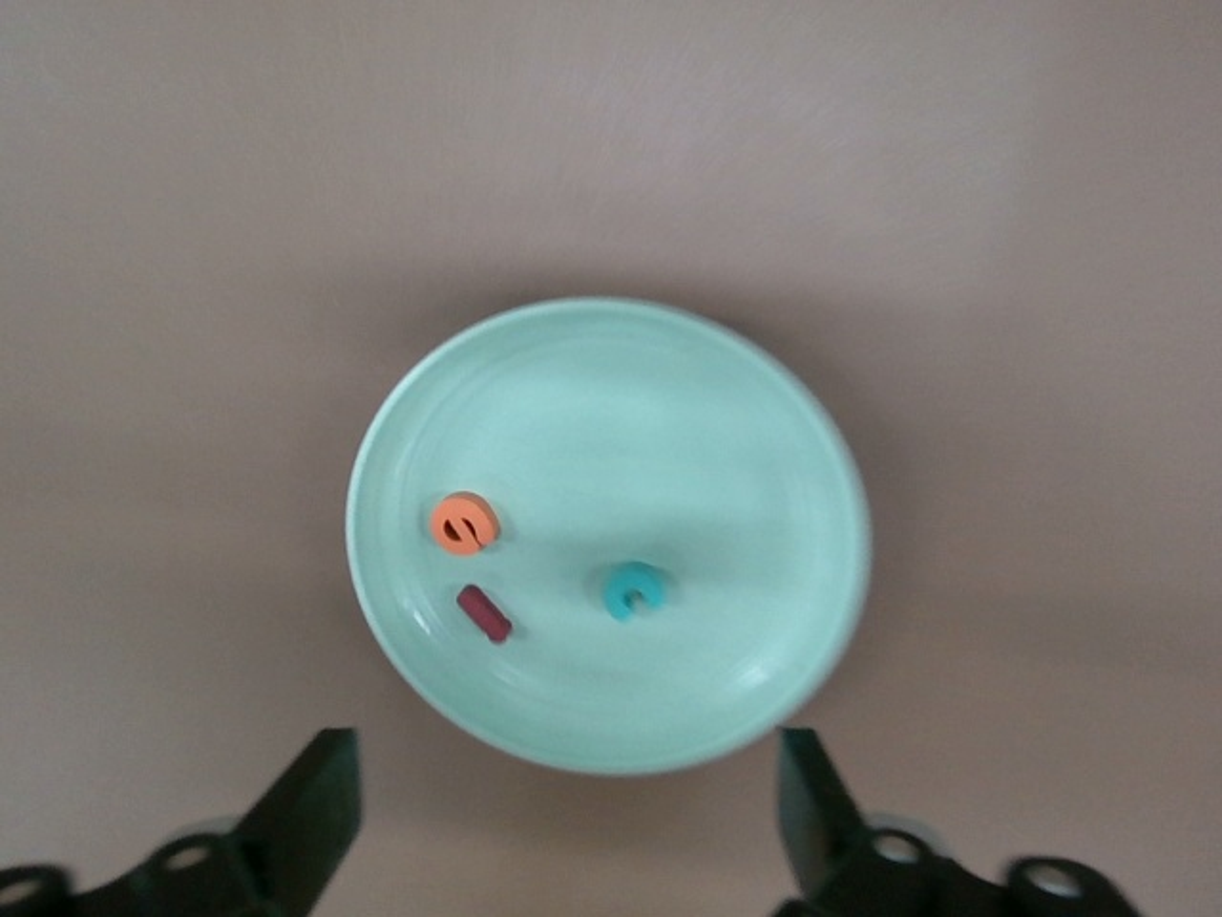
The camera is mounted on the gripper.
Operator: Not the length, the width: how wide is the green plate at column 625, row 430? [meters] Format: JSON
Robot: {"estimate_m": 0.198}
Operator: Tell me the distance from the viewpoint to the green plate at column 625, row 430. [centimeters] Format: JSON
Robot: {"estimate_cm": 28.6}
